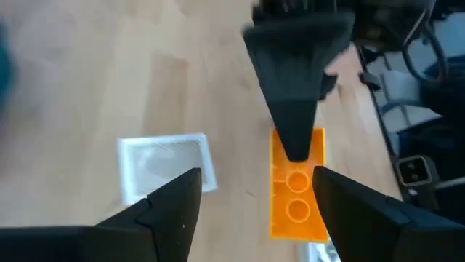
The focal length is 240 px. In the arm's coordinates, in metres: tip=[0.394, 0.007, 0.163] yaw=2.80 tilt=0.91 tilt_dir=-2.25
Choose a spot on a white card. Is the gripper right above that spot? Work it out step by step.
White card: pixel (166, 167)
Where the gripper would land: (181, 221)
Gap right in the picture ~ -0.025 m
Gap up in the picture ~ 0.049 m
Picture right, in the arm's axes = (cos(yaw), sin(yaw)) = (cos(2.80), sin(2.80)) = (-0.942, 0.335)
Picture up, in the arm's axes = (-sin(yaw), cos(yaw)) = (-0.335, -0.942)
Move = gap right * picture right + gap up * picture up = -0.025 * (-0.942, 0.335) + 0.049 * (-0.335, -0.942) = (0.007, -0.055) m
New position = tip + move = (0.394, 0.007) + (0.007, -0.055) = (0.401, -0.048) m
Length of the move = sqrt(0.007**2 + (-0.055)**2) = 0.055 m
Lined up (within 0.02 m)? 0.055 >= 0.02, so no
